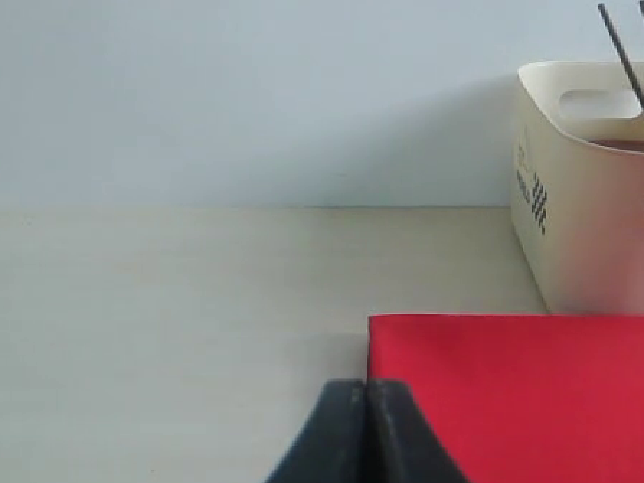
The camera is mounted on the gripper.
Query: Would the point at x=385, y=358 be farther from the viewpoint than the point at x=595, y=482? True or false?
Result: True.
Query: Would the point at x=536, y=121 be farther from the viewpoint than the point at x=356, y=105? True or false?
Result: False.
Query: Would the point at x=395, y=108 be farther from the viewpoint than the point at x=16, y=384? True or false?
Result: True.
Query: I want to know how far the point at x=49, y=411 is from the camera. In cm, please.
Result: 43.2
